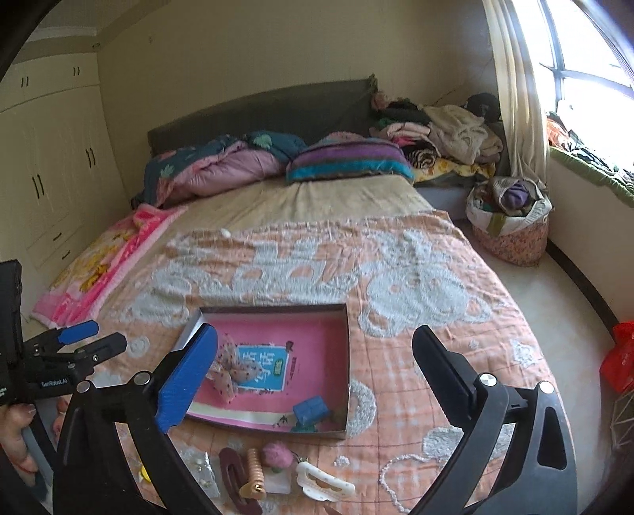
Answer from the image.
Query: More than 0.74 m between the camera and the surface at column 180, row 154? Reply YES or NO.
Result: YES.
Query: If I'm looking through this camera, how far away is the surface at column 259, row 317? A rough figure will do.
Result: 0.4 m.
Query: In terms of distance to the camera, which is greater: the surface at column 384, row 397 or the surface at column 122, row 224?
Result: The surface at column 122, row 224.
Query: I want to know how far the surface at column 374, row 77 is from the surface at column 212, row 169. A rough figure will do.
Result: 1.5 m.
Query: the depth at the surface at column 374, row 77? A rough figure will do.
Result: 1.6 m.
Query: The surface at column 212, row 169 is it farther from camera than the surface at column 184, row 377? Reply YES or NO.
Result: YES.
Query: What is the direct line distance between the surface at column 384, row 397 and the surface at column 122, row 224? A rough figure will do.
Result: 1.7 m.
